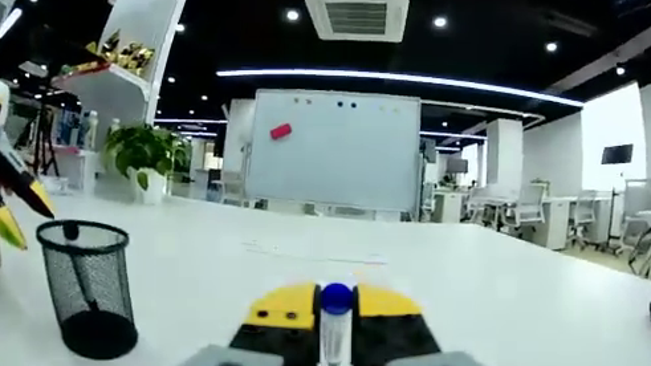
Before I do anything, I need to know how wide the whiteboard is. 58.7 cm
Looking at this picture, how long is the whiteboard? 90.7 cm
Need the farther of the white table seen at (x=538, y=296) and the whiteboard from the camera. the whiteboard
